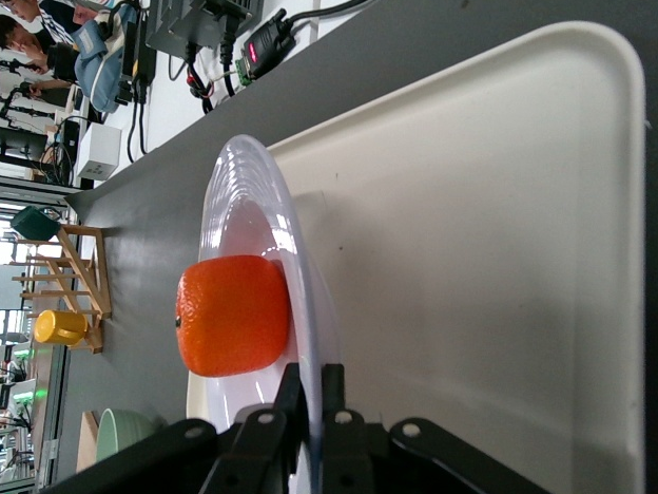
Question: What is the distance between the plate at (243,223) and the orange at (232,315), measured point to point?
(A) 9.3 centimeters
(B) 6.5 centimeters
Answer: B

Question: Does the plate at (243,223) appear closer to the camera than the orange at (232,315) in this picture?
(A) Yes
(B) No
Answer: B

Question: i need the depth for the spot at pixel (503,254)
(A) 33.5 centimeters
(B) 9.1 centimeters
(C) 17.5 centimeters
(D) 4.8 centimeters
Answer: C

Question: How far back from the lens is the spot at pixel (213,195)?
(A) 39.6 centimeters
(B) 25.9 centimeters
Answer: B

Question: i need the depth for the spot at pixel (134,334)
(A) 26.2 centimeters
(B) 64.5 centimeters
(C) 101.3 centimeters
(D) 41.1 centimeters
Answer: B

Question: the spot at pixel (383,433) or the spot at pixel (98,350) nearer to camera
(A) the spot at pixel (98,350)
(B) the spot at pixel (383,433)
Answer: B

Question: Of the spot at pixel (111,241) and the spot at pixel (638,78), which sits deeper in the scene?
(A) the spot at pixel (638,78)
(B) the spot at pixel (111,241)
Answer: B

